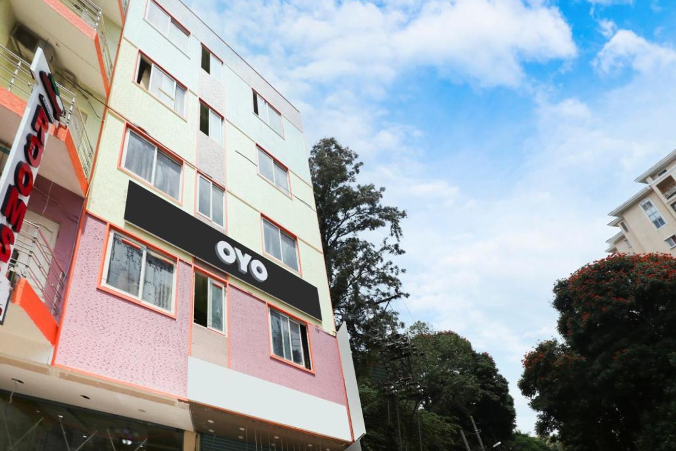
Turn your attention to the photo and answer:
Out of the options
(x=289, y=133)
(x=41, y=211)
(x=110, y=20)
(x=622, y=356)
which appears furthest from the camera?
(x=622, y=356)

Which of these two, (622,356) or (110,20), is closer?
(110,20)

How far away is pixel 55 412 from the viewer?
823 cm

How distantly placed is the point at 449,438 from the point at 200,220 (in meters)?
16.2

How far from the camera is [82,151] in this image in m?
9.76

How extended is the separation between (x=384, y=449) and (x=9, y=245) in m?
15.8

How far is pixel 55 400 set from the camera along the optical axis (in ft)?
26.9

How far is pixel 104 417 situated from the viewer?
344 inches

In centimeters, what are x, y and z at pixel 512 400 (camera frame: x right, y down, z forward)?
(1554, 1560, 4113)

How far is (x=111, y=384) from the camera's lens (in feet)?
25.7

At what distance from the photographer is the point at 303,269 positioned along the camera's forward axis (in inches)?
586

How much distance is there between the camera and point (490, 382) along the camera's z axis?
3979cm

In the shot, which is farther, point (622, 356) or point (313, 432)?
point (622, 356)

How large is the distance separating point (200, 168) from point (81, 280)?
5.23 metres

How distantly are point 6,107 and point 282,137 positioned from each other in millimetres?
11304

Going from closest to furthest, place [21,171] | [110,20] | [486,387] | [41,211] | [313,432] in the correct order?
1. [21,171]
2. [41,211]
3. [313,432]
4. [110,20]
5. [486,387]

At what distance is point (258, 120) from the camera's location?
1735cm

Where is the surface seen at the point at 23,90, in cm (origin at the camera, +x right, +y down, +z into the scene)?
(-565, -243, 892)

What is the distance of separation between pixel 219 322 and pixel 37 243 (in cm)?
417

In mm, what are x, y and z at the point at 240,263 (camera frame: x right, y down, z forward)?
(-2433, 960, 12174)

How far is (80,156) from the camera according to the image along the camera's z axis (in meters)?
9.66

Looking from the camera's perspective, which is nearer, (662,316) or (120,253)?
(120,253)

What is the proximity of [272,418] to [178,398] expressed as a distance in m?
2.38
